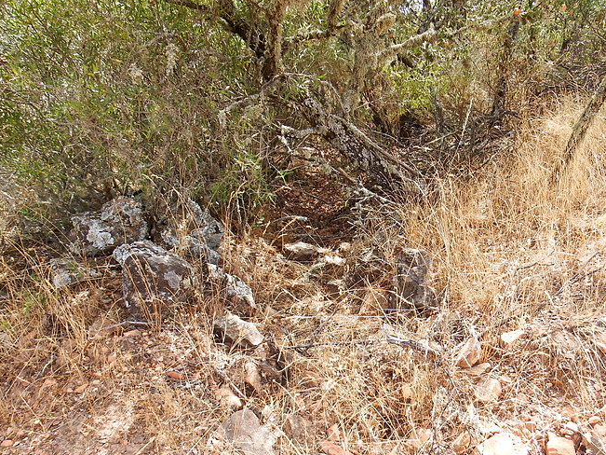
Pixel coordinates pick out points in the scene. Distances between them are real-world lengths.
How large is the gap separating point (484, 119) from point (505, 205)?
144 cm

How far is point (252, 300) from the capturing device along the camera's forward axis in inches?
88.3

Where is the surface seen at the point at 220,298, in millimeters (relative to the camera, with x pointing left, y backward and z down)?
(462, -2201, 396)

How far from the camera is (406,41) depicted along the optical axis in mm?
3248

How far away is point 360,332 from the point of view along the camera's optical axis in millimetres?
1989

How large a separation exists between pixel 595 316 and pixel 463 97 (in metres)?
3.17

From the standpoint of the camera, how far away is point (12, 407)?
1.72 meters

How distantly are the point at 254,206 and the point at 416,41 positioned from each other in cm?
200

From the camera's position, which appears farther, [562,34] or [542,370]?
[562,34]

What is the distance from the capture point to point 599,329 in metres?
1.77

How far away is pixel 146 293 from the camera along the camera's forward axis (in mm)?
2125

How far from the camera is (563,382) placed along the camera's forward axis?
1.65 metres

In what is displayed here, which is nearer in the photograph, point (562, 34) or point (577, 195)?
point (577, 195)

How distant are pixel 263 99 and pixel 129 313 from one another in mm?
1610

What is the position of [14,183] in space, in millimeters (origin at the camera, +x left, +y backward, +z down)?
(1792, -2433, -274)

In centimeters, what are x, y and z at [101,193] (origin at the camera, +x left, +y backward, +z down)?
(140, -272, -23)

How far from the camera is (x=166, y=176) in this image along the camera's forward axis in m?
2.54

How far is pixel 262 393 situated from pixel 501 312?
3.96 feet

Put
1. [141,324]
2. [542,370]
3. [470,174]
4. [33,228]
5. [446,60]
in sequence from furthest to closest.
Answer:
[446,60] → [470,174] → [33,228] → [141,324] → [542,370]

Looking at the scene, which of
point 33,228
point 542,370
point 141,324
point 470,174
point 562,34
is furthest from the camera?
point 562,34

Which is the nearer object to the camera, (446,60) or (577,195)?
(577,195)

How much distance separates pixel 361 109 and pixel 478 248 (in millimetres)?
1751

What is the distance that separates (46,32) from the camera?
2.34 m
